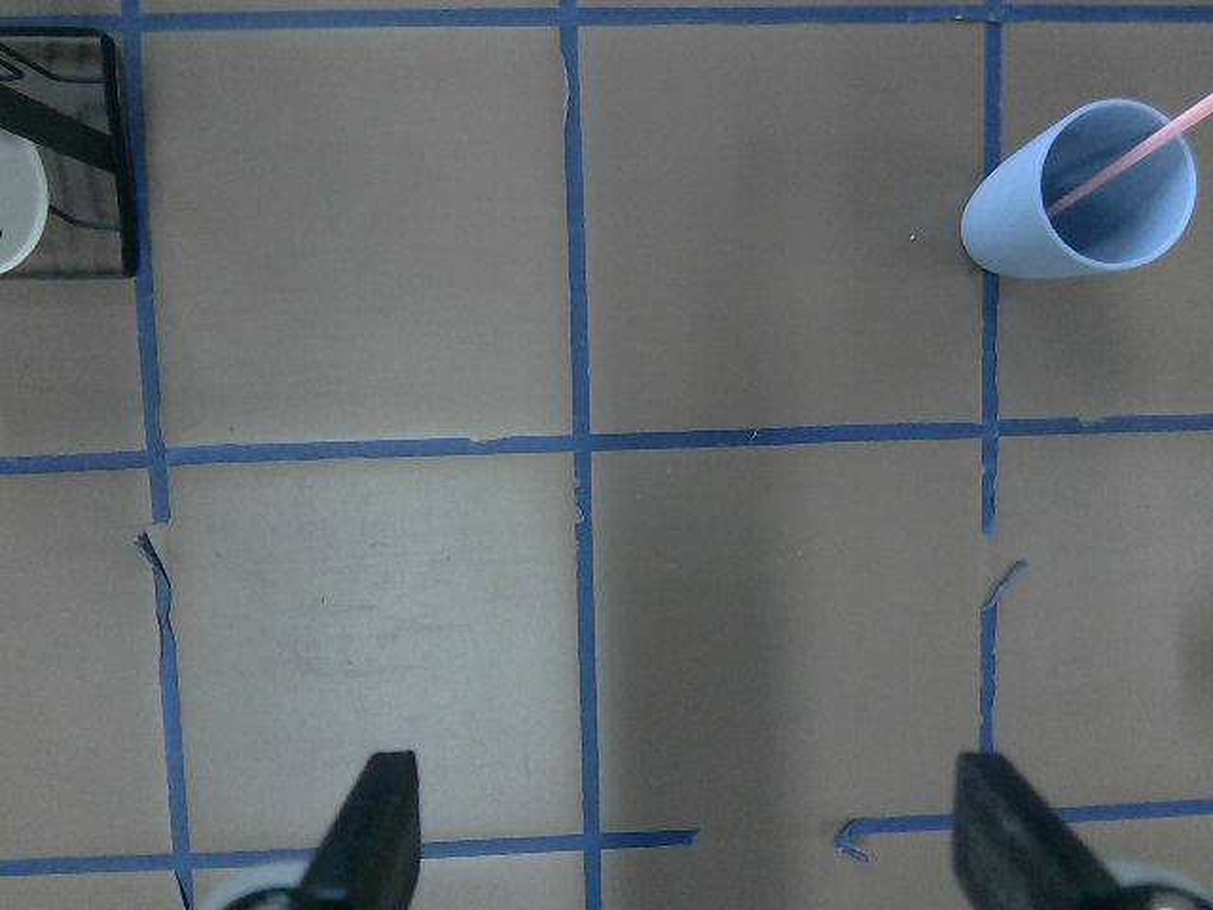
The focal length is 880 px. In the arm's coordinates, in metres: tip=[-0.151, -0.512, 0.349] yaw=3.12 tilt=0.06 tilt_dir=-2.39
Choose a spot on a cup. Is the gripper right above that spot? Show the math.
Cup: at (1113, 232)
Where the gripper would land: (607, 518)
Error right in the image: about 0.263 m
Error up in the image: about 0.155 m
Image right, in the arm's axes = (cos(yaw), sin(yaw)) = (cos(3.12), sin(3.12)) = (-1.000, 0.022)
Image up, in the arm's axes = (-sin(yaw), cos(yaw)) = (-0.022, -1.000)
Move = error right * image right + error up * image up = 0.263 * (-1.000, 0.022) + 0.155 * (-0.022, -1.000) = (-0.266, -0.149) m
Goal = tip + move = (-0.151, -0.512) + (-0.266, -0.149) = (-0.417, -0.661) m
Distance to move = sqrt((-0.266)^2 + (-0.149)^2) = 0.305 m
Lined up (within 0.02 m)? 0.305 >= 0.02, so no
